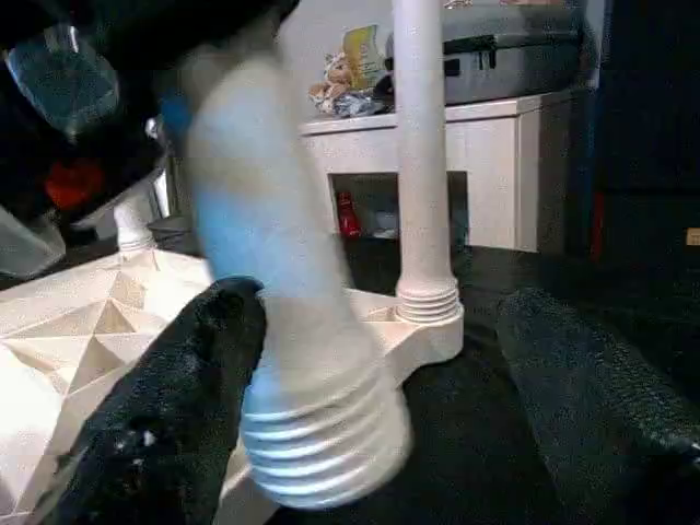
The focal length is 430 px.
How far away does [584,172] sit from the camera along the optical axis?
71.5 centimetres

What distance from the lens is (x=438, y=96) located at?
0.312 m

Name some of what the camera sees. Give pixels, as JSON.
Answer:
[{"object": "seated leg", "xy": [421, 153]}]
